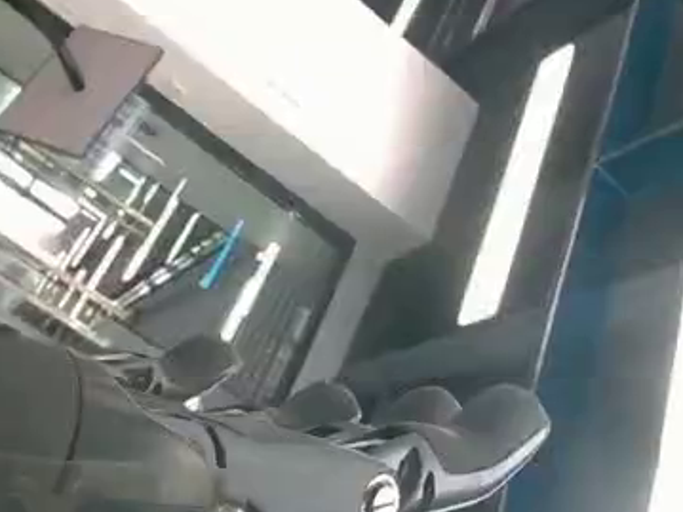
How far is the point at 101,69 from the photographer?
1.686 meters

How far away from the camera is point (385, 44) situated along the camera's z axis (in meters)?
4.236

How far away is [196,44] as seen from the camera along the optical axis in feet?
11.945

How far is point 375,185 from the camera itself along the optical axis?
3.949m

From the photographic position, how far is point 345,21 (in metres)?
4.143

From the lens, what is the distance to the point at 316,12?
13.309 feet

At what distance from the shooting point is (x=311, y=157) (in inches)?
153.25

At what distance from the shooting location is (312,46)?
3.986 meters

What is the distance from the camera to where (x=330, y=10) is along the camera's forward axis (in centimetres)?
410.3
